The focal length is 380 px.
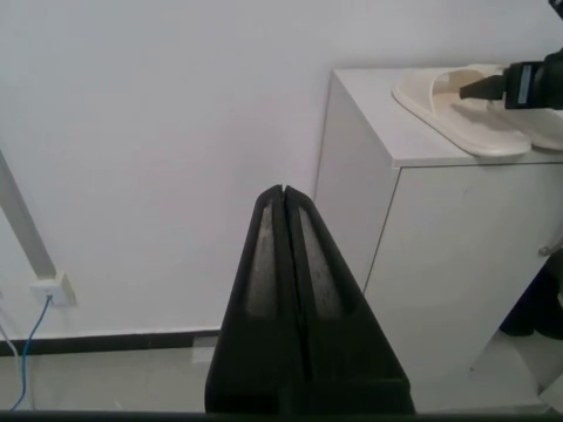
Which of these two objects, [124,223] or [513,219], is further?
[124,223]

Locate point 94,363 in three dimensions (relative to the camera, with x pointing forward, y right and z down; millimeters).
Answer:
(781, -400, 327)

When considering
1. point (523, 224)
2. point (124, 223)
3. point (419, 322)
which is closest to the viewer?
point (523, 224)

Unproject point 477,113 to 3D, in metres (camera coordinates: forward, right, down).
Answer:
(0.373, 0.182, -0.091)

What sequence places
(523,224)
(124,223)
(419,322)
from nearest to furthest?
(523,224)
(419,322)
(124,223)

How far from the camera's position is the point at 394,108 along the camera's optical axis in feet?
1.321

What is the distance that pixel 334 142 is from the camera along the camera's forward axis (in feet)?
1.637

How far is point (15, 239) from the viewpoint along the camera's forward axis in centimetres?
58.9

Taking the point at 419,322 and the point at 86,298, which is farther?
the point at 86,298

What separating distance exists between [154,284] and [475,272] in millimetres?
529

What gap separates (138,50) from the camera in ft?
1.505

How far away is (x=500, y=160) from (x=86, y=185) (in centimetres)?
52.5

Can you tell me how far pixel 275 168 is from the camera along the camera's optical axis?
0.586 metres

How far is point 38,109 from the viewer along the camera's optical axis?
479mm

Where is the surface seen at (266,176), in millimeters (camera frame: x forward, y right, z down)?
(592, -25, -53)

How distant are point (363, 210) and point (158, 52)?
311mm

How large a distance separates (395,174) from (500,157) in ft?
0.298

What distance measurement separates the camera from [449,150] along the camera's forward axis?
1.105 feet

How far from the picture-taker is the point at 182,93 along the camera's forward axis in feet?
1.633

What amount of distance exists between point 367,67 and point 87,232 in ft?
1.630

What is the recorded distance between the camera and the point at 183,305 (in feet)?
2.460

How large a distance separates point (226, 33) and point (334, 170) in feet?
0.711

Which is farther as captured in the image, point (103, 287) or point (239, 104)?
point (103, 287)
